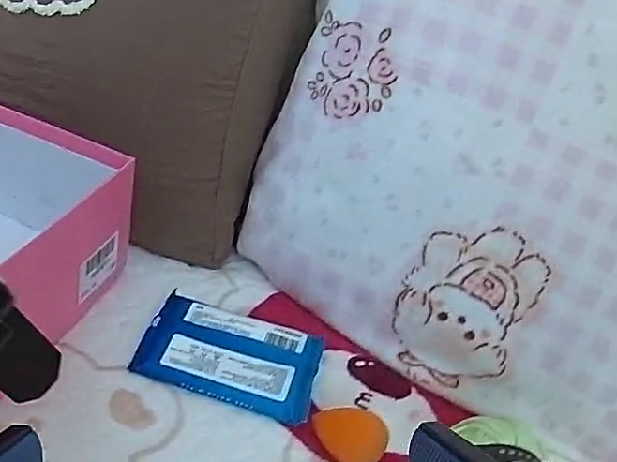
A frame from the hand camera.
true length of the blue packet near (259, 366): 0.128 meters
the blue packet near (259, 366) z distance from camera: 0.493 meters
